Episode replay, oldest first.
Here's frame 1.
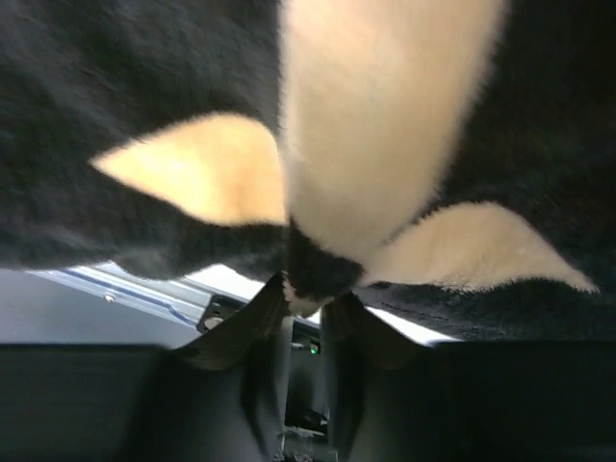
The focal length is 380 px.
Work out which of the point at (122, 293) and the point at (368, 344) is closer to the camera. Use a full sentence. Between the point at (122, 293) and the point at (368, 344), the lens is nearest to the point at (368, 344).
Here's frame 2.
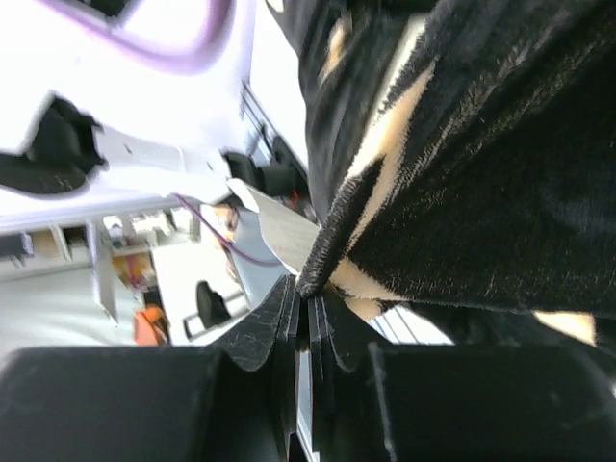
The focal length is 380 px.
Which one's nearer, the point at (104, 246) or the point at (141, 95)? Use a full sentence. Of the point at (104, 246) and the point at (141, 95), the shallower in depth is the point at (141, 95).
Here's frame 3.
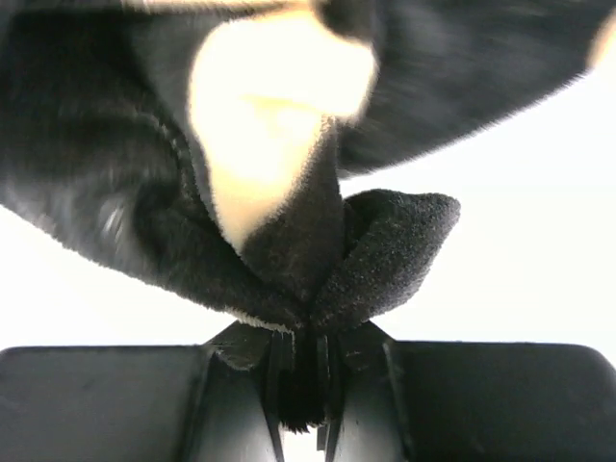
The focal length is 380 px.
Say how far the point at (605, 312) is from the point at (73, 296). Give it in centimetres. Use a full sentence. Between the point at (605, 312) and the point at (73, 296), the distance is 35.1 cm.
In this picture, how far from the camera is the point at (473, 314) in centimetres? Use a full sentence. The estimated depth of the point at (473, 314) from the camera is 25.1 cm.
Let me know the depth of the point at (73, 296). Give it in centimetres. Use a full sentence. From the viewpoint of this photo, the point at (73, 296) is 19.5 cm away.
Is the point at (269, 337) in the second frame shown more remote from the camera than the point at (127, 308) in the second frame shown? no
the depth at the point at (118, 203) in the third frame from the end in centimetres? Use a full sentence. The image puts the point at (118, 203) in the third frame from the end at a depth of 13.6 cm.
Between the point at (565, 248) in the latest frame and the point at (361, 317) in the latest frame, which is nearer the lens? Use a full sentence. Of the point at (361, 317) in the latest frame and the point at (565, 248) in the latest frame, the lower depth value goes to the point at (361, 317) in the latest frame.
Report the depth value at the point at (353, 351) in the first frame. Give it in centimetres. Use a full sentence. The point at (353, 351) in the first frame sits 7.3 cm from the camera.
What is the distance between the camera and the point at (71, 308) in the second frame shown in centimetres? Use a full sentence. In camera coordinates, the point at (71, 308) in the second frame shown has a depth of 259.2 cm.
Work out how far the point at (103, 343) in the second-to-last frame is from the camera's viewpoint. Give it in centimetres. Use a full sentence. The image puts the point at (103, 343) in the second-to-last frame at a depth of 253.3 cm.
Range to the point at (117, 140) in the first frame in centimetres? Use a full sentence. The estimated depth of the point at (117, 140) in the first frame from the camera is 12.3 cm.
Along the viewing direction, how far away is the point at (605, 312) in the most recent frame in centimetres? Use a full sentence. Measured from the camera, the point at (605, 312) in the most recent frame is 27.5 cm away.
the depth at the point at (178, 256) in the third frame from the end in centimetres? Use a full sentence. The distance from the camera to the point at (178, 256) in the third frame from the end is 14.7 cm.
